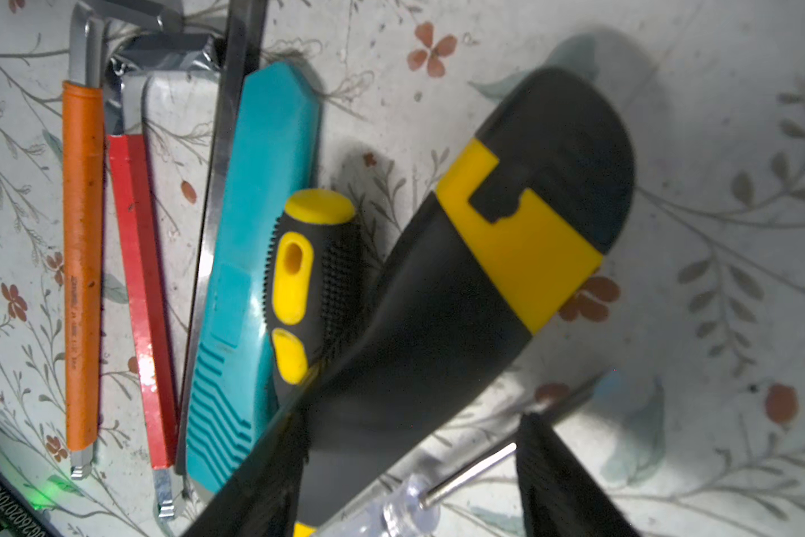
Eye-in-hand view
- If a curtain were drawn across the photo starting from the left edge, would the orange-handled driver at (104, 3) be hidden before the centre is?
- Yes
- The gripper is over the black-and-yellow handle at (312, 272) and must go to the orange-handled driver. Which way across the image should it move, right or left?
- Left
- A scanner reads this picture one horizontal line at a time, beginning with the top line. Which of the orange-handled driver or the black-and-yellow handle does it reach first?
- The orange-handled driver
- If your eyes travel up the frame, which of the orange-handled driver or the black-and-yellow handle is the final one they meet?
- The orange-handled driver
